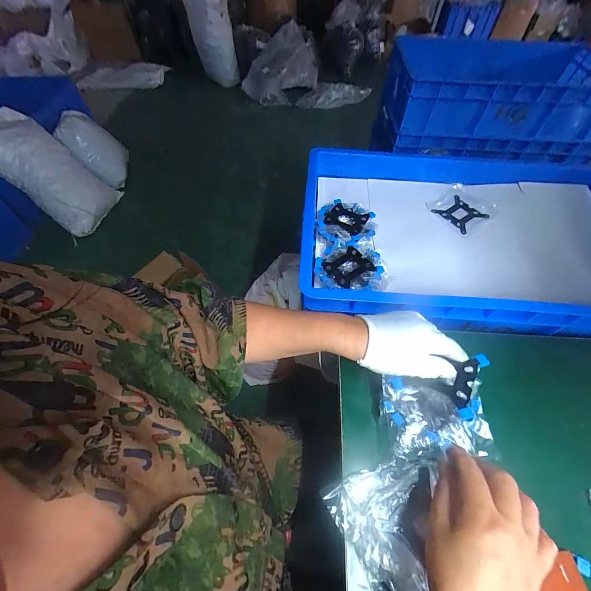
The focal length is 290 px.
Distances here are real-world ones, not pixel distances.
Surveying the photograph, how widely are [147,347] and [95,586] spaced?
16.1 centimetres

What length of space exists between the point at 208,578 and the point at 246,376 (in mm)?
933

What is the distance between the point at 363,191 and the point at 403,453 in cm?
55.6

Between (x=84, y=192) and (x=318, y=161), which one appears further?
(x=84, y=192)

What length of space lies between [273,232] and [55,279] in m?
1.932

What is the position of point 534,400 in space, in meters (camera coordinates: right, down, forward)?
(0.333, 0.146, 0.396)

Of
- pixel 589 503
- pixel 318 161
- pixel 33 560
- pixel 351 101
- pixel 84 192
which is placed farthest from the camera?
pixel 351 101

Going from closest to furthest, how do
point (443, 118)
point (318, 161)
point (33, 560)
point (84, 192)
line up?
point (33, 560), point (318, 161), point (443, 118), point (84, 192)

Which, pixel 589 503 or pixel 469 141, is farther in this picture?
pixel 469 141

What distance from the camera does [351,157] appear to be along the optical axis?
62.6cm

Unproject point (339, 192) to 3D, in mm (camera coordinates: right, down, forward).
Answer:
(105, -247, 684)

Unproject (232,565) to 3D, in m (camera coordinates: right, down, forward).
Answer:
(-0.055, 0.237, 0.250)

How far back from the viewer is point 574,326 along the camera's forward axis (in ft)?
1.452

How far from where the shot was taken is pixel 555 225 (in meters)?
0.611

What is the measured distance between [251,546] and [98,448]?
23.8 centimetres

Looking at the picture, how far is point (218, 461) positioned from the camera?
28.1cm

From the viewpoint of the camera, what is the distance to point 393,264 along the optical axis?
0.540m

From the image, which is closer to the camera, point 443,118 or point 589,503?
point 589,503

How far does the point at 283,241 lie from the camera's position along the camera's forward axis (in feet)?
7.033

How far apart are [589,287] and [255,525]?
74.8 cm

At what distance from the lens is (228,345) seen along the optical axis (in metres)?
0.348

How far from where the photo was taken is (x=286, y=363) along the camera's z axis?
1.125 m

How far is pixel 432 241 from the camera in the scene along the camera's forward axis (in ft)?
1.936
